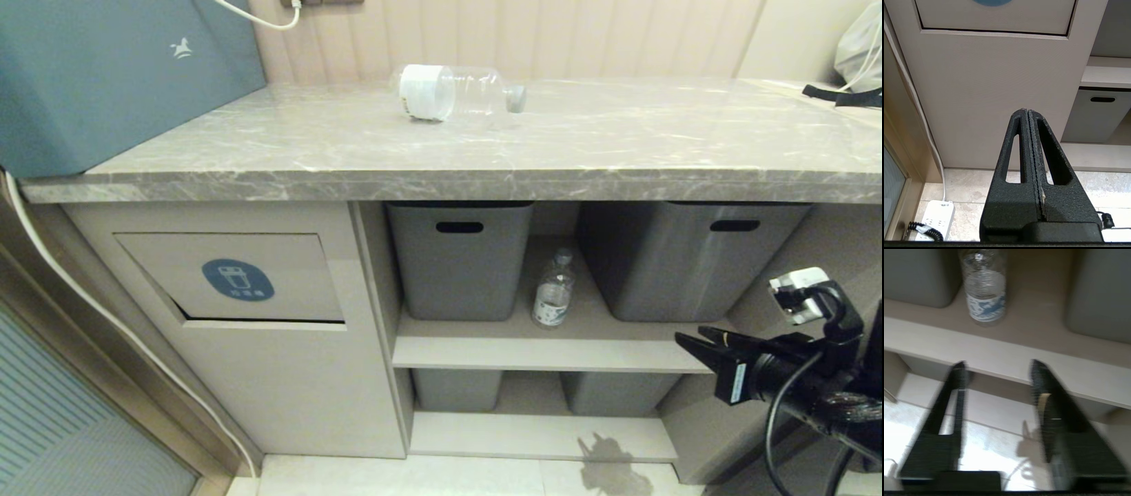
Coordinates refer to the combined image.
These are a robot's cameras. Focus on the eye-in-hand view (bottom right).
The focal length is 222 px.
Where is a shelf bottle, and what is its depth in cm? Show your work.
Pixel: (984, 287)
Edges: (964, 287), (1006, 287)
Size in the image = 1006 - 964 = 42 px
Physical size ≈ 6.9 cm
Distance = focal length · physical size / size in the image = 222 · 6.9 / 42 = 36.5 cm
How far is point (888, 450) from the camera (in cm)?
76.8
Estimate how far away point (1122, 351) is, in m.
0.380
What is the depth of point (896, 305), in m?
0.461
